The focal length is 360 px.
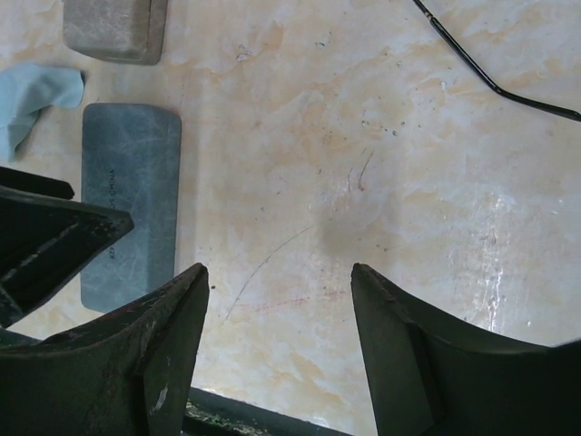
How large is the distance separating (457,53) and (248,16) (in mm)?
143

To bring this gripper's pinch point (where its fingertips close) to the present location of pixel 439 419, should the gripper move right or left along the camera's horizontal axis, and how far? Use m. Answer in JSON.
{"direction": "right", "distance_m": 0.033}

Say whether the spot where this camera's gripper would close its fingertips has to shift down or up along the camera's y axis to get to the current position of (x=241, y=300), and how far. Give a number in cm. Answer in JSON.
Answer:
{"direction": "down", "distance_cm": 4.1}

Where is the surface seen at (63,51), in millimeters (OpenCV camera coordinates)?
(-197, -147, 305)

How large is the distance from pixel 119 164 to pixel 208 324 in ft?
0.460

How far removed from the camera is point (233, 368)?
28.2cm

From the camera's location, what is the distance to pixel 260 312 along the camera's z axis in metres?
0.270

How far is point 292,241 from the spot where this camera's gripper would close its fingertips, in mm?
108

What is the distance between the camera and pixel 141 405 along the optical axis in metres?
0.078

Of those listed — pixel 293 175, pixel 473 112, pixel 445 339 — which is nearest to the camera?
pixel 445 339

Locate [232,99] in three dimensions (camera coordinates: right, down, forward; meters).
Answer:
(-0.042, -0.089, 0.260)

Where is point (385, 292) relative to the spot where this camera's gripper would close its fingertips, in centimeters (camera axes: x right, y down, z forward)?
(3.2, 0.2, -4.2)

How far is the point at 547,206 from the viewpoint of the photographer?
20.5cm

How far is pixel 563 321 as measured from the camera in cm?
20.8

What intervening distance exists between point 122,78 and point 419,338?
0.305 m

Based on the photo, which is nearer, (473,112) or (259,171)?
(473,112)

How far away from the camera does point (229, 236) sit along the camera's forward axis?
0.893 ft

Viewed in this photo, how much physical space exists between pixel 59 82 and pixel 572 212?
0.384 metres

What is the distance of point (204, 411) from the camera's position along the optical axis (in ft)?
0.999

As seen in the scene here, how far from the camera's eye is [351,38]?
230 millimetres

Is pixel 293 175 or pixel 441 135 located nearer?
pixel 441 135

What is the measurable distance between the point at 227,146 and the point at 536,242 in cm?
21.3

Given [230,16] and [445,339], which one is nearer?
[445,339]

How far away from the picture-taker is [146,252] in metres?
0.257

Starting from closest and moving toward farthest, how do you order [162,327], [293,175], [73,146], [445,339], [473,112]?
[445,339]
[162,327]
[473,112]
[293,175]
[73,146]

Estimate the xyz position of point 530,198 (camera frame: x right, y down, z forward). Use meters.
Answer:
(0.142, -0.013, 0.207)

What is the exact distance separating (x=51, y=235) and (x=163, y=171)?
92 mm
